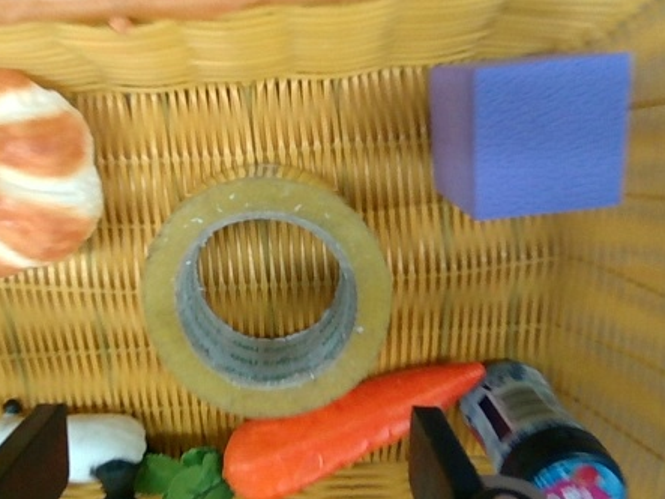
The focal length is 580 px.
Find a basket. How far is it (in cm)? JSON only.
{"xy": [297, 71], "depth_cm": 27.6}
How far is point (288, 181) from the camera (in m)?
0.243
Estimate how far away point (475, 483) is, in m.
0.116
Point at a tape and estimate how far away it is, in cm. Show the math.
Position in the image: (288, 375)
Edge pixels: (156, 350), (376, 239)
Apparent size = √((376 - 156)² + (350 - 239)²) = 246 px
Real size ≈ 11.0 cm
Distance = focal length × real size / apparent size = 580 × 11.0 / 246 = 25.9 cm
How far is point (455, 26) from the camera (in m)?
0.246
